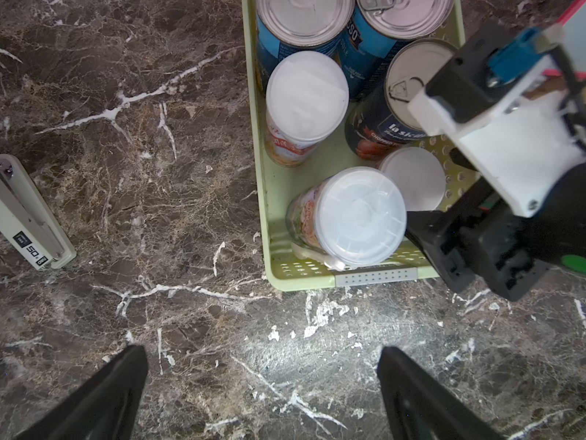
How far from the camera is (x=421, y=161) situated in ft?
0.84

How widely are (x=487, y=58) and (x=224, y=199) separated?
0.26 meters

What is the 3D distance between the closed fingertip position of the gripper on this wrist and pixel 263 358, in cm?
24.8

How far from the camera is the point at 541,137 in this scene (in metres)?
0.15

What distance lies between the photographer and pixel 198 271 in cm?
30.2

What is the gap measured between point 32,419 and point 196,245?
294 millimetres

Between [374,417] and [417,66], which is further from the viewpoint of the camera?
[374,417]

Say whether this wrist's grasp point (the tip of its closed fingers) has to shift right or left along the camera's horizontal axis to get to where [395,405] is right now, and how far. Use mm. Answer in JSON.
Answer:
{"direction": "right", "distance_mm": 49}

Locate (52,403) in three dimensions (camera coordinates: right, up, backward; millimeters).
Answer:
(-305, -219, -274)

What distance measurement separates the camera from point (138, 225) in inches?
11.49

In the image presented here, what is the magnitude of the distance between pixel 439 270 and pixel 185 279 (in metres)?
0.27

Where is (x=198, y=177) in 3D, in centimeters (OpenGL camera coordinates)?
(-12.3, 5.1, -30.3)

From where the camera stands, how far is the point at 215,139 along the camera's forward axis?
0.31 m

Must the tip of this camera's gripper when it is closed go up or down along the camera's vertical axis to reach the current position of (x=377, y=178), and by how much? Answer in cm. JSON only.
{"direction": "up", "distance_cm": 7.8}

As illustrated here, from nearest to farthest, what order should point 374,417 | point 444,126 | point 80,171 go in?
point 444,126
point 80,171
point 374,417

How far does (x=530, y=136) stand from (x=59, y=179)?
44.4cm

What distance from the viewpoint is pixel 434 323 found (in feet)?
1.12

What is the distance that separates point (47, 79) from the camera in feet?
0.91

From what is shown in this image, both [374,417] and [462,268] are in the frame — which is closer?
[462,268]

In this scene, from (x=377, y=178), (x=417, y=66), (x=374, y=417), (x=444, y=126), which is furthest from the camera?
(x=374, y=417)

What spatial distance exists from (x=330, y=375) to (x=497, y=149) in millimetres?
290

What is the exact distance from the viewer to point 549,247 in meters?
0.16

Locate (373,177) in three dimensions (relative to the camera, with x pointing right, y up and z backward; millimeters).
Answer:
(55, 28, -182)

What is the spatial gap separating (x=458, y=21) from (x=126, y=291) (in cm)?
45.5

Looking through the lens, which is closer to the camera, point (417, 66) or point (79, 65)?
point (417, 66)

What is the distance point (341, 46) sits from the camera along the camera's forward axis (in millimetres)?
260

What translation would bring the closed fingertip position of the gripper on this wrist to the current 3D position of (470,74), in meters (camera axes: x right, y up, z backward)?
(0.102, 0.120, -0.045)
